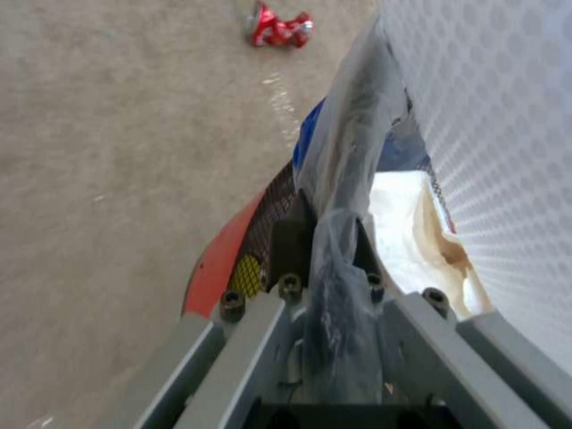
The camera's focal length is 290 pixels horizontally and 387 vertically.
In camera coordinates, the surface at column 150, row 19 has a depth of 477 mm.
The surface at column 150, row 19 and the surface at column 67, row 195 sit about 258 mm from each other.
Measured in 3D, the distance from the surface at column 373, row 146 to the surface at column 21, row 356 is 380 mm.
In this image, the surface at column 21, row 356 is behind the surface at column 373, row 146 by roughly 184 mm.
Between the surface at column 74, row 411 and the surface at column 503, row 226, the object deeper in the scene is the surface at column 74, row 411.
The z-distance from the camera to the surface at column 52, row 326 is 314 mm.
